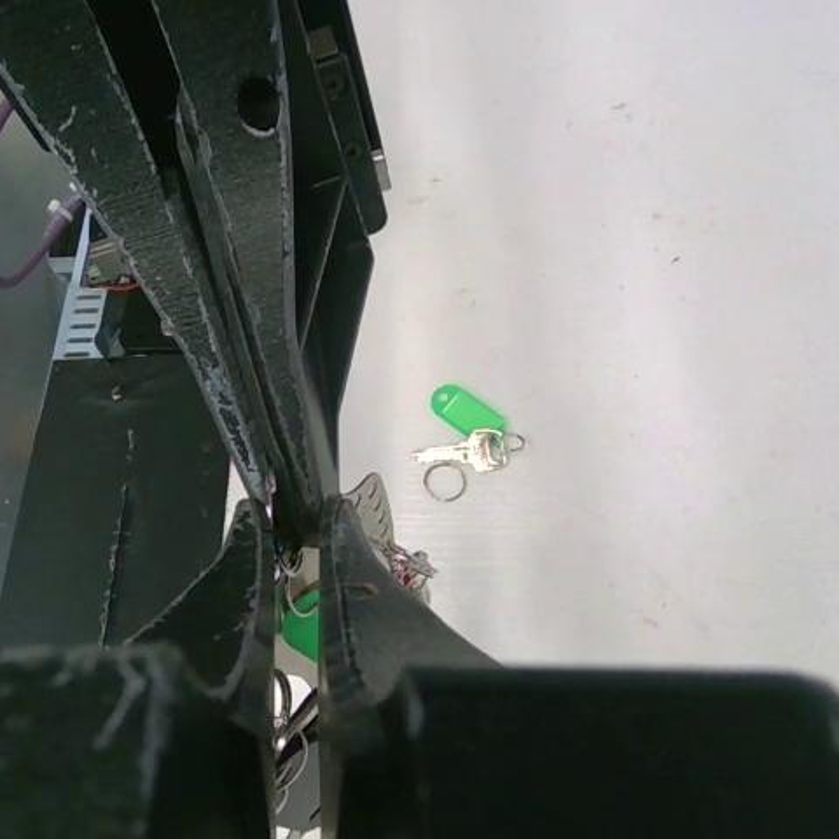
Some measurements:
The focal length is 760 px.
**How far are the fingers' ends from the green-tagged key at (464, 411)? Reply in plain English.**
Close to 11.9 inches.

